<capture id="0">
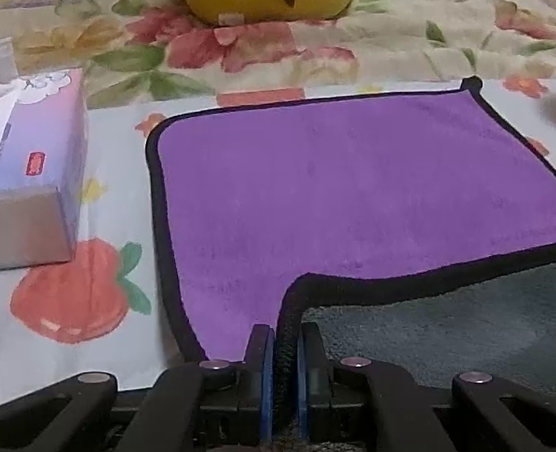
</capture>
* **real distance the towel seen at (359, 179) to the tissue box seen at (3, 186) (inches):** 9.0
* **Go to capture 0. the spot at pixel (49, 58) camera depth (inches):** 23.4
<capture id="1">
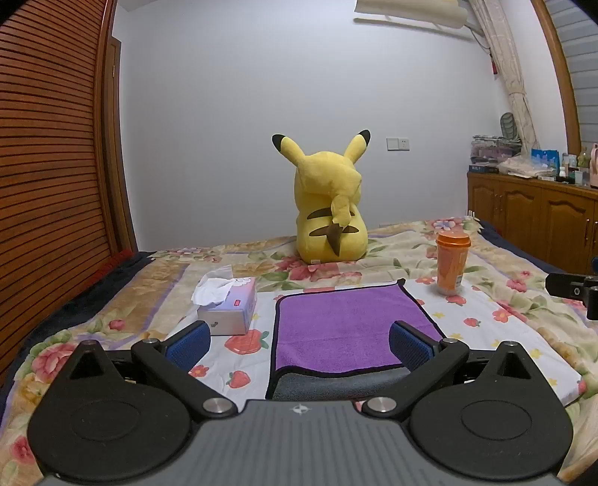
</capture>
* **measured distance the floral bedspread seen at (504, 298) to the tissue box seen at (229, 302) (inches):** 24.6
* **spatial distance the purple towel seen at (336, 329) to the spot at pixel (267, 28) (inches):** 78.9
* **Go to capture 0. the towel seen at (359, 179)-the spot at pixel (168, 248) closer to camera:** spot at pixel (168, 248)
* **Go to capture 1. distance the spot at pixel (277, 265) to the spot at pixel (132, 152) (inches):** 62.3
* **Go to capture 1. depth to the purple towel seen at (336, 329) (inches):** 19.4
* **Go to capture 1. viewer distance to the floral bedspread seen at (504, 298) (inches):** 21.1
